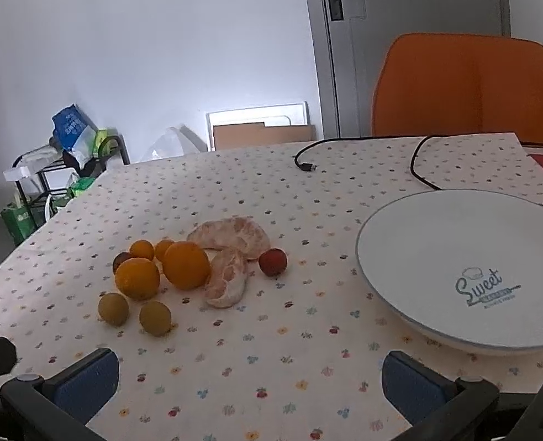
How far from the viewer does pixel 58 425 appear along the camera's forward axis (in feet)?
0.20

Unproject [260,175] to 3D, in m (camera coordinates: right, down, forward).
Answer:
(-0.015, -0.061, 0.564)

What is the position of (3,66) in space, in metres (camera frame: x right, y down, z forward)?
(-1.505, -0.920, 1.873)

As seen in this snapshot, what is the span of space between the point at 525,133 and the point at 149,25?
5.404 ft

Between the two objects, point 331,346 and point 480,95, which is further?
point 480,95

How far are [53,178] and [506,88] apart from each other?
7.375 ft

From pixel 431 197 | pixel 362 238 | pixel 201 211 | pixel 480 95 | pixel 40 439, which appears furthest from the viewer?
pixel 480 95

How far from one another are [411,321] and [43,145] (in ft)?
7.81

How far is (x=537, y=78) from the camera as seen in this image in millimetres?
693

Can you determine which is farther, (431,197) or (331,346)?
(431,197)

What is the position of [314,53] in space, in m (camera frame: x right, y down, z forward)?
(0.193, -0.729, 1.694)

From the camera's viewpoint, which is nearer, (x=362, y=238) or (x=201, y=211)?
(x=362, y=238)

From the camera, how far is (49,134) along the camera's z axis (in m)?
2.06

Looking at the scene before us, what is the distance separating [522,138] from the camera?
72.9cm

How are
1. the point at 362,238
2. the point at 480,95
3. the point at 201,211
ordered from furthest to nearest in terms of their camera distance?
the point at 480,95
the point at 201,211
the point at 362,238

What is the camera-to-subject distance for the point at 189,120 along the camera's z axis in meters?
1.94

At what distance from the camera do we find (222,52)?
1.76 meters

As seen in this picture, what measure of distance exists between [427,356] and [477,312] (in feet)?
0.19

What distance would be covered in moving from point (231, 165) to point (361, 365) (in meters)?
0.42

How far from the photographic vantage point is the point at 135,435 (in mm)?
224

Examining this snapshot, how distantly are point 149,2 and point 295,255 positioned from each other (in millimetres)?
1766

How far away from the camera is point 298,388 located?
0.25 meters

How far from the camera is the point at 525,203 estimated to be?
0.34 m
